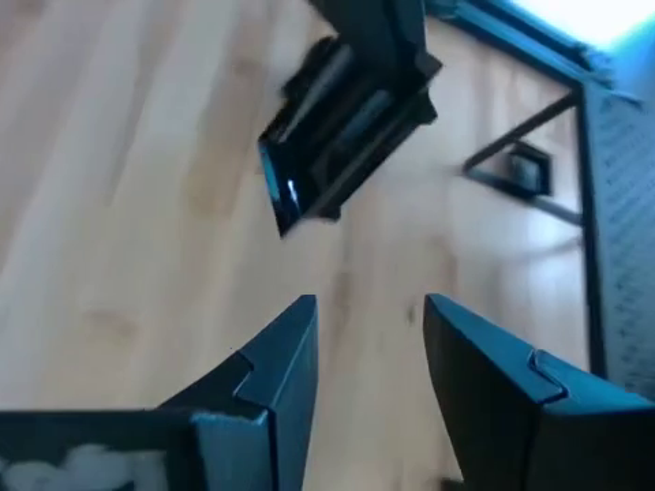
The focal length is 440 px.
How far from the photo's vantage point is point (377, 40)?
0.415 ft

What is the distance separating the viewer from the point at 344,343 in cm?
36.4

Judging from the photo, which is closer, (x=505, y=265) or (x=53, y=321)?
(x=53, y=321)

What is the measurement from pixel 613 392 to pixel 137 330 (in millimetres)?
301

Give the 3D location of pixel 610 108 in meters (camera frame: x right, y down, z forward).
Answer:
(0.230, -0.111, 0.351)

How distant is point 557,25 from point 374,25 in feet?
2.162

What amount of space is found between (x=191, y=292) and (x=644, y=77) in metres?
3.174

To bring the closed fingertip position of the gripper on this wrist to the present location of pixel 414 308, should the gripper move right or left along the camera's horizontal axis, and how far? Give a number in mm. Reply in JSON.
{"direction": "right", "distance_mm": 65}

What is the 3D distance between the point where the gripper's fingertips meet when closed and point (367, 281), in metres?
0.282

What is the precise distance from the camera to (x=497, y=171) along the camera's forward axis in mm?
497

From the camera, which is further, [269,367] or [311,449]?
[311,449]

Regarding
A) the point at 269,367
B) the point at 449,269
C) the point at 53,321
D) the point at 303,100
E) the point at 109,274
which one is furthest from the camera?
the point at 449,269

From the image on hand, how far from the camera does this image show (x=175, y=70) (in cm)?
37.6

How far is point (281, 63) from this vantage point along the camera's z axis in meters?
0.422

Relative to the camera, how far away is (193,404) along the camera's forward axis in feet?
0.194

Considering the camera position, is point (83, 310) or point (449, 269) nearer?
point (83, 310)

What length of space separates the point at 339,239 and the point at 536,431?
1.096 feet

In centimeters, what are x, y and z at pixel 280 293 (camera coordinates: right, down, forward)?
(-3.7, 3.8, 35.5)

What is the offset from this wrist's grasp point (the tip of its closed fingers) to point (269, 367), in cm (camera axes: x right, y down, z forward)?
(-2.2, 0.1, -4.0)

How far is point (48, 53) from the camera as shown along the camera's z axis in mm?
338

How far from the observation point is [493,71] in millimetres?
550

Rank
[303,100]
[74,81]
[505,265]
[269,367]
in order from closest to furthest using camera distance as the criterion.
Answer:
[269,367] → [303,100] → [74,81] → [505,265]

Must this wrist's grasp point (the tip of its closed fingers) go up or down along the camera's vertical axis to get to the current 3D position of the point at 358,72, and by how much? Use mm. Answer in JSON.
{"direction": "up", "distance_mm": 75}

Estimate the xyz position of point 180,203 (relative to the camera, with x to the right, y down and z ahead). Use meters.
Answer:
(-0.112, -0.032, 0.344)

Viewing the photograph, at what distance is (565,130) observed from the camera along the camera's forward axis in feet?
1.895

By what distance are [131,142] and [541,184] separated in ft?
1.427

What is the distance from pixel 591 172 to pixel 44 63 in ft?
1.353
